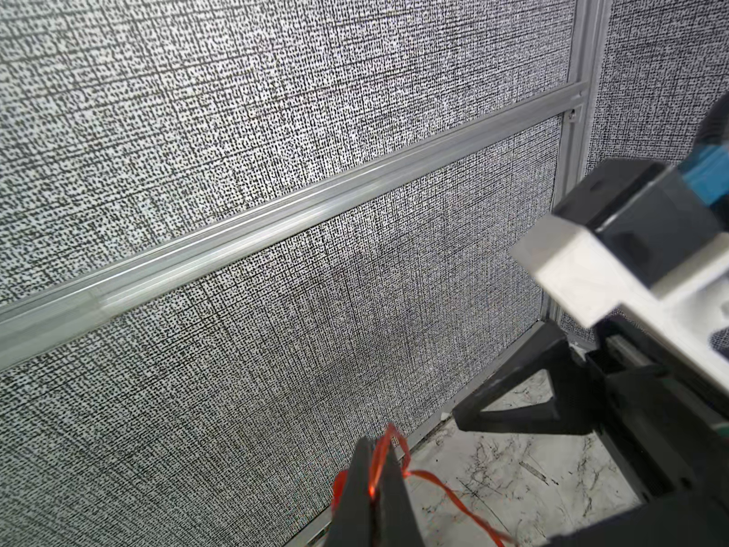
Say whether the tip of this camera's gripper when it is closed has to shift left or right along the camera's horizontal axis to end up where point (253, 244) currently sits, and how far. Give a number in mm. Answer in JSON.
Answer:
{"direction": "left", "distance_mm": 114}

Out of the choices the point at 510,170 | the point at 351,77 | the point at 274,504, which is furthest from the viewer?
the point at 510,170

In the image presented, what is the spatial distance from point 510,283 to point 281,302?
0.495 m

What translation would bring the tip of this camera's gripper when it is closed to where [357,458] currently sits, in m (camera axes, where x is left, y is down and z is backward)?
(0.002, -0.010, 0.021)

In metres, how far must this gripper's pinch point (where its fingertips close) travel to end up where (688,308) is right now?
0.107

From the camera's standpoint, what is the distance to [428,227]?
46.6 cm

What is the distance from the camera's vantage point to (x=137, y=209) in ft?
0.855

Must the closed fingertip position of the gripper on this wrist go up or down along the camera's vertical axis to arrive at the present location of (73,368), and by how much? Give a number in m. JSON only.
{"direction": "down", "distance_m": 0.028}

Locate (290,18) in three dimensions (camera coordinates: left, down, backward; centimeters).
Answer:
(6.6, -21.3, -27.6)

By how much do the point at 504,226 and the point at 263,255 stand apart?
444mm

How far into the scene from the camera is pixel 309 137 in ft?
1.047

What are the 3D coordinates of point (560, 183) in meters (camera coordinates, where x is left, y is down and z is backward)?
(-0.392, -0.169, -0.611)

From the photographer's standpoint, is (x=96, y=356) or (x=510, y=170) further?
(x=510, y=170)

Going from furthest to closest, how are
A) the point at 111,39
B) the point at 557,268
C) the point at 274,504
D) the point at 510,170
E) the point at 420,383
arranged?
the point at 420,383 → the point at 510,170 → the point at 274,504 → the point at 111,39 → the point at 557,268

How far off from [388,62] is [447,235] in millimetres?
248

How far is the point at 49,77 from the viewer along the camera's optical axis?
8.33 inches

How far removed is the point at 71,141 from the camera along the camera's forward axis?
0.226 m

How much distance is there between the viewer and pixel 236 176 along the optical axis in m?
0.293

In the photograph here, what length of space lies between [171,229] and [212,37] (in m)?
0.154

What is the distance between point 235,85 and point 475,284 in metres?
0.483

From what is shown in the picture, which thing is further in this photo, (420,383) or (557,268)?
(420,383)

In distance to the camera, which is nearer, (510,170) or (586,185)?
(586,185)

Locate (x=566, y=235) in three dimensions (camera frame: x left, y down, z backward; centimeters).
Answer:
(-5.8, -1.0, -8.8)

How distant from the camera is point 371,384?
51.0cm

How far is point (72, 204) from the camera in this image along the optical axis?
0.238m

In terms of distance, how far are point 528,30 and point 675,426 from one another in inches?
19.95

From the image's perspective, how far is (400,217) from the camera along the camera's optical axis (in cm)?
42.8
